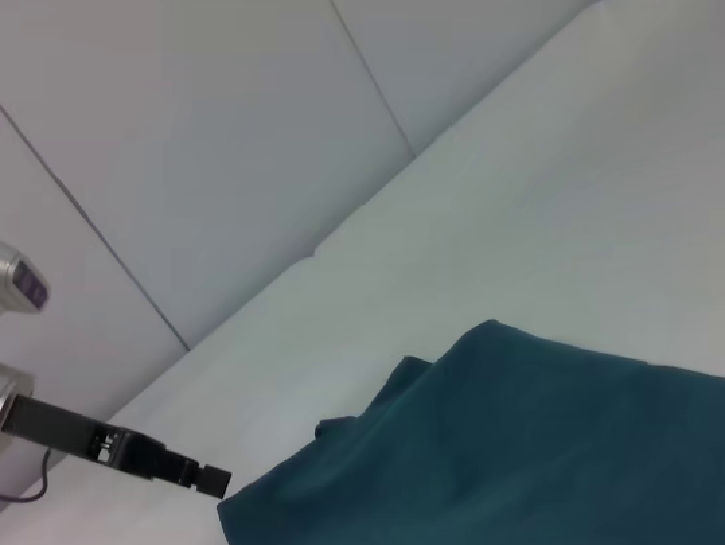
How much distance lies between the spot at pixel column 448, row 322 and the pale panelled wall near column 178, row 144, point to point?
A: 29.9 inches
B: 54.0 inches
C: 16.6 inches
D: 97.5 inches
C
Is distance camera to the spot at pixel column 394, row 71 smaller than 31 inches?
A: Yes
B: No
B
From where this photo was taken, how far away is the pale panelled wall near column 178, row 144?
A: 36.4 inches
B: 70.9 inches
A
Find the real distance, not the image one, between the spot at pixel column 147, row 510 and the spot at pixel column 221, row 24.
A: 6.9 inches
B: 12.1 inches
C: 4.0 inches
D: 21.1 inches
D
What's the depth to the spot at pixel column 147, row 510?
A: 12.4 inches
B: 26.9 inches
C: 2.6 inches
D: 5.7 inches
B
